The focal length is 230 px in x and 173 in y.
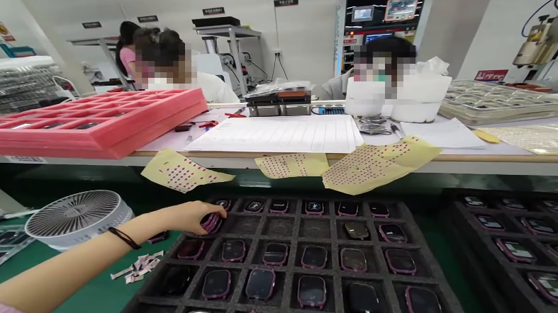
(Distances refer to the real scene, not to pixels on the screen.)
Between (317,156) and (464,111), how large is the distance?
33.6 cm

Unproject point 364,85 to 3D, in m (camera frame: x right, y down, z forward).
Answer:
(0.197, -0.214, 0.529)

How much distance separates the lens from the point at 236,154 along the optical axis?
405 mm

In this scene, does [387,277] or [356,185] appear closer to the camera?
[387,277]

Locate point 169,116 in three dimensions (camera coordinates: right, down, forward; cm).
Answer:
(-24.2, -11.6, 51.9)

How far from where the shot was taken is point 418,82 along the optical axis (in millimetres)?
437

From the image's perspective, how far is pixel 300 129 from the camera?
458 mm

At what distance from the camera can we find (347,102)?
1.821 feet

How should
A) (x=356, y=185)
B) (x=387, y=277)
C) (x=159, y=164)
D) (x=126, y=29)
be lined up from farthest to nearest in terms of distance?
(x=126, y=29) → (x=159, y=164) → (x=356, y=185) → (x=387, y=277)

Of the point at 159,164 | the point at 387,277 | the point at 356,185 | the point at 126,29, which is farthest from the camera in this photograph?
the point at 126,29

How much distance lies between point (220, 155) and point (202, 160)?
0.148 feet

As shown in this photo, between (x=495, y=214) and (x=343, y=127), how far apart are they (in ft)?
1.184

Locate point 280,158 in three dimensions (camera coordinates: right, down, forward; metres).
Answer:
(0.004, 0.006, 0.389)

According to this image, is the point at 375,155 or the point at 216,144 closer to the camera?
the point at 375,155

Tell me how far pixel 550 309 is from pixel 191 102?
30.51 inches

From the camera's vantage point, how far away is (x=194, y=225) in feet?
1.255

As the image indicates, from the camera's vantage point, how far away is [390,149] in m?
0.338

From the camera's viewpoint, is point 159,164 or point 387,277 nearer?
point 387,277

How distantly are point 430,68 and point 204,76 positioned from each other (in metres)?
1.118

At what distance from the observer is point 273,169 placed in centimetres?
41.1

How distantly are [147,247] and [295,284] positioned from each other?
0.355 metres

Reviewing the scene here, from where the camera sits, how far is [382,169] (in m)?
0.370

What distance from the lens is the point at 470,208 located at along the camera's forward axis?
0.421 meters
